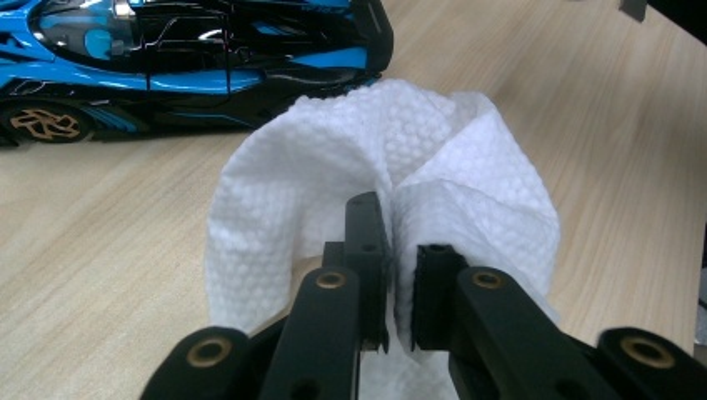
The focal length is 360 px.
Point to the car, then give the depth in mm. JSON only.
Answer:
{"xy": [190, 57], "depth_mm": 117}

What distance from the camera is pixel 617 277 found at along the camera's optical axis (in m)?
0.164

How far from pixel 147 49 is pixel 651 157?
0.853 ft

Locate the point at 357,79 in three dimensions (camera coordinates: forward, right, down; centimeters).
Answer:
(13.1, 0.2, -4.4)

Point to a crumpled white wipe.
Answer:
(334, 175)

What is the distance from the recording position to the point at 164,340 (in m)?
0.106

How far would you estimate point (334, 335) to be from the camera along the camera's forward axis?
0.049 m

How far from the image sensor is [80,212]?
11.4 centimetres

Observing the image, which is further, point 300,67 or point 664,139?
point 664,139

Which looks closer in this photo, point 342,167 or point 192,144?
point 342,167

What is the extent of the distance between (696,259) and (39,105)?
28.6cm

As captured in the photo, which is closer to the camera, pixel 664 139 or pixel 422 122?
pixel 422 122

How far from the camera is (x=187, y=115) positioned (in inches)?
4.92

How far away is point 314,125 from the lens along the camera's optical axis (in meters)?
0.073

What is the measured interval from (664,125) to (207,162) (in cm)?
27.1

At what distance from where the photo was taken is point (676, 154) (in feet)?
0.714

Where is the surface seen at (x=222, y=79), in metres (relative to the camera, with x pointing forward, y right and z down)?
(0.120, -0.043, -0.040)

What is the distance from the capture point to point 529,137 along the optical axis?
0.187 m
